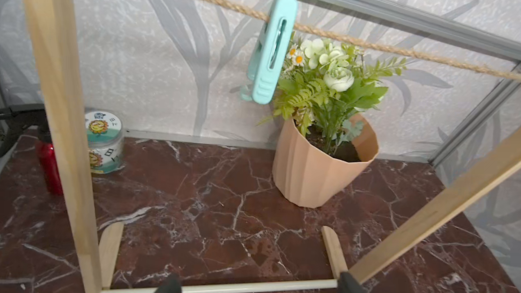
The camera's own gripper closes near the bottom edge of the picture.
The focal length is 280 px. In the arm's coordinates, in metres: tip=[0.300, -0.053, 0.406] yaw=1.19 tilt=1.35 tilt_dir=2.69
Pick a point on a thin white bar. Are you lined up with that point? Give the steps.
Thin white bar: at (251, 288)
Spot straight below the gripper: below the image
Error right in the image: about 0.099 m
Error up in the image: about 0.151 m
Image right, in the arm's axes = (cos(yaw), sin(yaw)) = (cos(1.19), sin(1.19)) = (0.372, 0.928)
Image up, in the arm's axes = (-sin(yaw), cos(yaw)) = (-0.928, 0.372)
Move = error right * image right + error up * image up = 0.099 * (0.372, 0.928) + 0.151 * (-0.928, 0.372) = (-0.103, 0.148) m
Target = tip + move = (0.300, -0.053) + (-0.103, 0.148) = (0.197, 0.095) m
Length of the move = sqrt((-0.103)^2 + 0.148^2) = 0.180 m
Lined up (within 0.02 m)? 0.180 >= 0.02, so no
